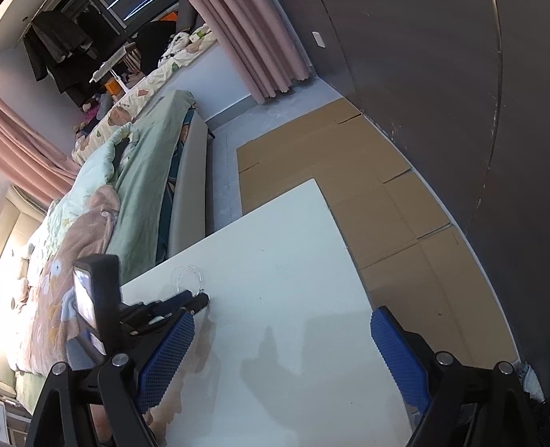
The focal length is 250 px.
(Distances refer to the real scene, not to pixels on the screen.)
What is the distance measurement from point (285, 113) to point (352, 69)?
1.946ft

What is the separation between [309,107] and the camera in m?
1.292

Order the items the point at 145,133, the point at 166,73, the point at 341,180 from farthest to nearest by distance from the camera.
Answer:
the point at 166,73, the point at 145,133, the point at 341,180

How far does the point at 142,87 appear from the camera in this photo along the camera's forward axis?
1.324 metres

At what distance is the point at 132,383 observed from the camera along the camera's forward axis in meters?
0.061

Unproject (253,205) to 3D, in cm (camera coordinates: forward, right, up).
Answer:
(104.1, -9.0, 7.5)

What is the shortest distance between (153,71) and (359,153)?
5.221 ft

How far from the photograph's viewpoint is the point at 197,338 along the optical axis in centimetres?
26.9

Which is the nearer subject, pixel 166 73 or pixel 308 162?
pixel 308 162

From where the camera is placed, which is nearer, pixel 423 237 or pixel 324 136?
pixel 423 237

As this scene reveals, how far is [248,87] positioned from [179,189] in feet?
2.964

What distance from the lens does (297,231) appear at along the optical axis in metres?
0.283

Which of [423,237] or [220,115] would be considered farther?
[220,115]

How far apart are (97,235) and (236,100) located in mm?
1382

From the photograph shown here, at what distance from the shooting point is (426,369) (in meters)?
0.060

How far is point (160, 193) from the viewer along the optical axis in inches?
29.90

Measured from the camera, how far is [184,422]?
0.208m

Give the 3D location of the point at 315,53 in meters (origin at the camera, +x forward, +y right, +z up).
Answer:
(1.194, 0.231, 1.020)

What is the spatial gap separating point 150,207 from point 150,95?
120.4cm

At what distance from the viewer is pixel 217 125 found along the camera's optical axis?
1685 millimetres

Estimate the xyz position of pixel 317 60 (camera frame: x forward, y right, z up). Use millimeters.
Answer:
(1241, 246, 1004)

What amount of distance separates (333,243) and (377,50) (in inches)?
26.53

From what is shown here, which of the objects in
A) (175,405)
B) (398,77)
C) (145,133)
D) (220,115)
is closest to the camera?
(175,405)
